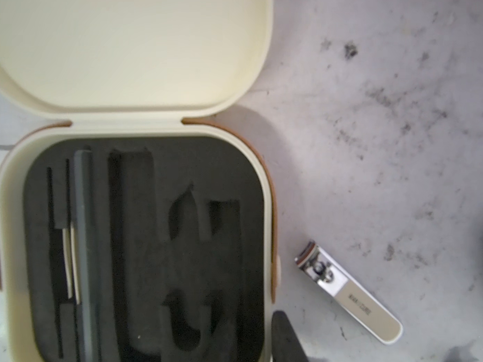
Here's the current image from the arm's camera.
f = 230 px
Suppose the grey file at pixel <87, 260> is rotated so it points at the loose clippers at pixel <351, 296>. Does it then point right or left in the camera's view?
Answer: Right
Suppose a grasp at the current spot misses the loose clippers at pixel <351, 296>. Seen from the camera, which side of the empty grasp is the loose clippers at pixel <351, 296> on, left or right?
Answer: Right
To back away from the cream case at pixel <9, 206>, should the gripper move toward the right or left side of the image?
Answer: Right
